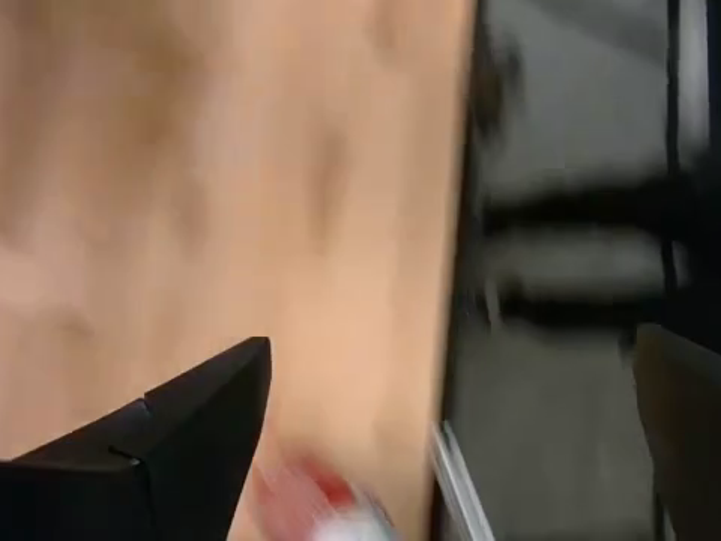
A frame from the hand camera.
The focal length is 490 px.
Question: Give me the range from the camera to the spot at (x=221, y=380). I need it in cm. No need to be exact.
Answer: 8 cm from the camera.

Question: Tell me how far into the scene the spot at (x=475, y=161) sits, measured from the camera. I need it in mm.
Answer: That's 463 mm.

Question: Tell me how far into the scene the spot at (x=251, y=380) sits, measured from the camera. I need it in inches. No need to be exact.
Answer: 4 in.

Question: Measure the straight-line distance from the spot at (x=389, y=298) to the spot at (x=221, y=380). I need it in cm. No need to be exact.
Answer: About 34 cm apart.

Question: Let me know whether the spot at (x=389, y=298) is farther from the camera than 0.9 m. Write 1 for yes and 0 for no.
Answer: 0

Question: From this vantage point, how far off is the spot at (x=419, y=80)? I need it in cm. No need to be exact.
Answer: Roughly 45 cm.

